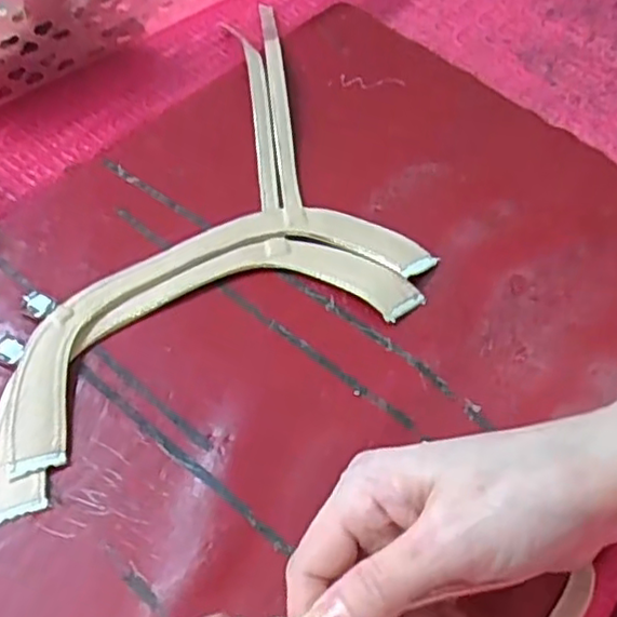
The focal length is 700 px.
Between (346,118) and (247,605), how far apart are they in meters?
0.273

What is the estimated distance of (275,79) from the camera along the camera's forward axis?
0.407 metres

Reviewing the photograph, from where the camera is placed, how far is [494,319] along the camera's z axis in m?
0.337

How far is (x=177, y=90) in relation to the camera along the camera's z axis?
1.458 feet

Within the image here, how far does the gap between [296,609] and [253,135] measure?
0.843 ft

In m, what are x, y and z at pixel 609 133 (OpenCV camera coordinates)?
(0.181, -0.105, 0.431)

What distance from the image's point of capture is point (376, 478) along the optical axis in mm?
217

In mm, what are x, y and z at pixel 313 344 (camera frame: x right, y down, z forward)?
(2, 17, 323)

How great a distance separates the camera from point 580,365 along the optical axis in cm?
32.3

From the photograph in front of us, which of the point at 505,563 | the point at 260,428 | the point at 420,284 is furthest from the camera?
the point at 420,284

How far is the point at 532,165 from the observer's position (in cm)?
39.9

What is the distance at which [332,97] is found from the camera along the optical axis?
42.0cm

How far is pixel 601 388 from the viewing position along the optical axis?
1.037 ft

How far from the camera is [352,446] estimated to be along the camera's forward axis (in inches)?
11.68

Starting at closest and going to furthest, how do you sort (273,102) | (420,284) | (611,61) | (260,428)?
(260,428) < (420,284) < (273,102) < (611,61)

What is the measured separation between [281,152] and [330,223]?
5.3 centimetres

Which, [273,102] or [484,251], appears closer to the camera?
[484,251]

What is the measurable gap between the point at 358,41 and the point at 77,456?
0.305 meters

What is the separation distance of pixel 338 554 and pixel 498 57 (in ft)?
1.206

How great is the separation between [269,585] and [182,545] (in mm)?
37

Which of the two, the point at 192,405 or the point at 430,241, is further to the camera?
the point at 430,241

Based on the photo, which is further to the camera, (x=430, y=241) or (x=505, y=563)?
(x=430, y=241)

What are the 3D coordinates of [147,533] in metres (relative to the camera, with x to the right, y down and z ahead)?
(-0.063, 0.089, 0.270)
